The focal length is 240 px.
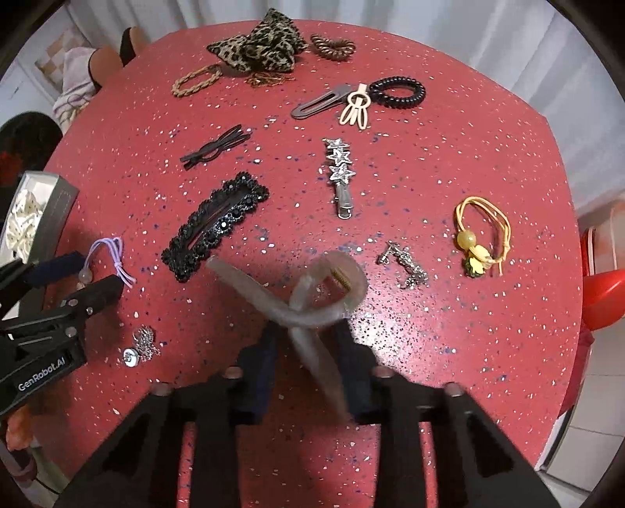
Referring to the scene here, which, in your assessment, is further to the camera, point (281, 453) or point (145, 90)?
point (145, 90)

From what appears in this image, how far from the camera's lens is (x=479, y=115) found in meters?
0.172

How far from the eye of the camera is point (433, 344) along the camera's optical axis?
0.126 meters

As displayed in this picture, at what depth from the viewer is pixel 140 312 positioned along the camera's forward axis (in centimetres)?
13.5

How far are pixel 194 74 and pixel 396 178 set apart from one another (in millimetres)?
252

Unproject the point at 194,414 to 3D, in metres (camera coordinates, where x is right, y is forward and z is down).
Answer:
(-0.037, 0.062, 0.048)

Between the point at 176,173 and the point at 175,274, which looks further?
the point at 176,173

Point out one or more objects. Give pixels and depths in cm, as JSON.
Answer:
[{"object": "black beaded clip", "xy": [215, 227], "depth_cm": 13.6}]

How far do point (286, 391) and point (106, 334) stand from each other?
14.4 centimetres

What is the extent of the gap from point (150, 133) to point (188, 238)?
0.465 ft

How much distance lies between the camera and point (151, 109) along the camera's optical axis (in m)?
0.183

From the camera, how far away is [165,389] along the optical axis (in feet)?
0.206

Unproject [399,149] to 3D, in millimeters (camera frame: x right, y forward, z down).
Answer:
(71, 157, -90)

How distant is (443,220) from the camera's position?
144 millimetres

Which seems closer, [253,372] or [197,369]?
[253,372]

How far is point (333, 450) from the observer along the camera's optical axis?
114 millimetres

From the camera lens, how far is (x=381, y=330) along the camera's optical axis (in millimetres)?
130

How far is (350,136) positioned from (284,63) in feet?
0.388
